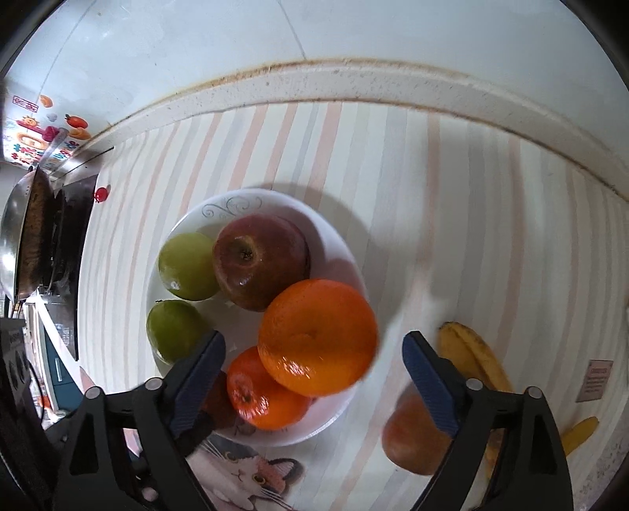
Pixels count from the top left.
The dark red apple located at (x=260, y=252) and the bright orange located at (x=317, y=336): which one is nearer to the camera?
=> bright orange
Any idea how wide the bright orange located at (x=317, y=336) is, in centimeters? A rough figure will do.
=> 6
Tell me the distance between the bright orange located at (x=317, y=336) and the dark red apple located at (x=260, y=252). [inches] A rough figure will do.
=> 2
